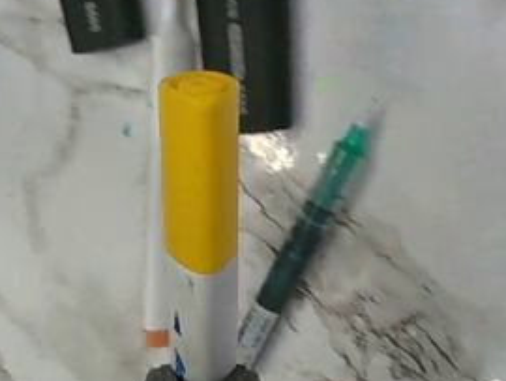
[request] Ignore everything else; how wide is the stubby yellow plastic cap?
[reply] About 1.1 cm, judging by the image.
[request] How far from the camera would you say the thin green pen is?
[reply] That's 19.4 cm.
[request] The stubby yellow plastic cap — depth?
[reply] Roughly 10.6 cm from the viewpoint.
